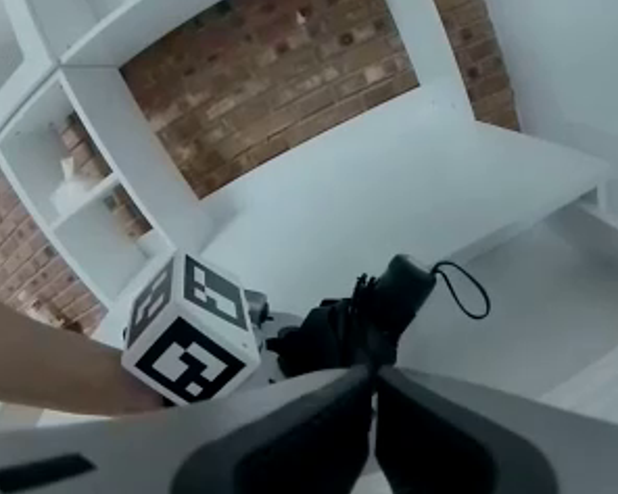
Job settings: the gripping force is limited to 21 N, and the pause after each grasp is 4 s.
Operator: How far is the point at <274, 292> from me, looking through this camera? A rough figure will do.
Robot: 44 cm
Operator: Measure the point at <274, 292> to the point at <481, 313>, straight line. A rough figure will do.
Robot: 28 cm
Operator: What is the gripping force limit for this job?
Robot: 21 N
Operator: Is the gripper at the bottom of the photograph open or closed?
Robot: The gripper appears to be closed or very nearly closed.
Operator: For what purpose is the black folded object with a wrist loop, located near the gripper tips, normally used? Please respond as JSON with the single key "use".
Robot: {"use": "sheltering a person from rain"}
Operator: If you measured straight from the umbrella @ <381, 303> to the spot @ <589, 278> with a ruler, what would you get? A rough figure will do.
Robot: 29 cm
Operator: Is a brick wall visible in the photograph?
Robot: Yes, it is.
